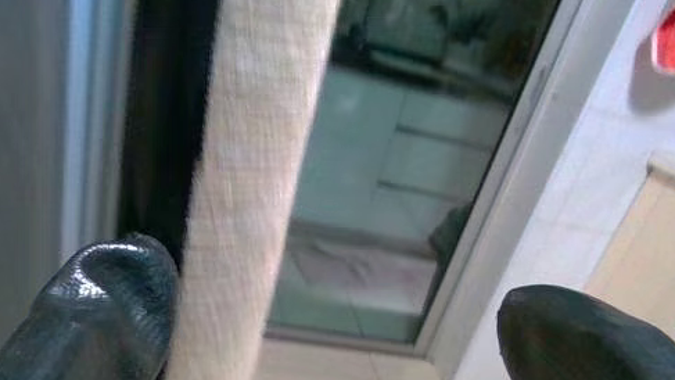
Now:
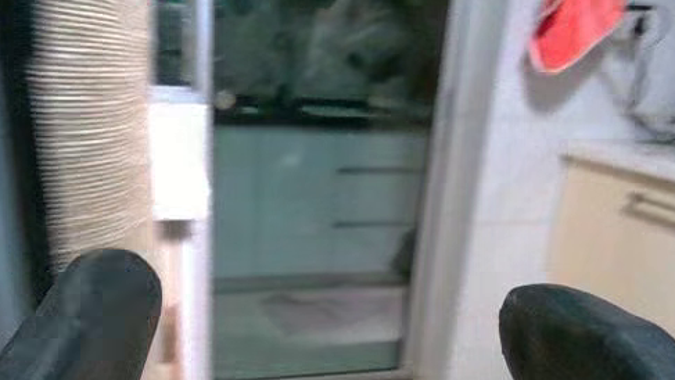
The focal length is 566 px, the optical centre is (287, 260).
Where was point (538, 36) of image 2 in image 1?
[663, 28]
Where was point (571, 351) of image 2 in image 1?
on the gripper
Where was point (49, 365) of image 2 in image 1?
on the gripper
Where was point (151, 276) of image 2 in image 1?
on the gripper
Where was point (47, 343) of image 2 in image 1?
on the gripper
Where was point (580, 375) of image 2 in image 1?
on the gripper
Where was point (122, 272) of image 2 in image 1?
on the gripper
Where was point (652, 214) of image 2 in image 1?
out of view
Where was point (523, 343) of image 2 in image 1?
on the gripper
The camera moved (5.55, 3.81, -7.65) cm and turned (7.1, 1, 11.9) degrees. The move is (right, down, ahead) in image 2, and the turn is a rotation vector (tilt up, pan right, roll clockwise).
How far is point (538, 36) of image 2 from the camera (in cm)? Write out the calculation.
Match in image 1: (663, 28)
Lens distortion: small
Without the rotation = (663, 28) rotated by (-7.1, -1, -11.9) degrees = (586, 42)
Shift in x = 586 - 538 = 48 px
Pixels from centre = 586 - 287 = 299 px
Depth = (focal length × move right - pixels from centre × move ahead) / shift = (566 × 5.55 - 299 × (-7.65)) / 48 = (3141.3 - (-2287.35)) / 48 = 5428.65 / 48 = 113.1 cm
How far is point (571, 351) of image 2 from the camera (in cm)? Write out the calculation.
Match in image 1: it moves with the camera, so can't triangulate
Estimated depth ≈ 7.9 cm
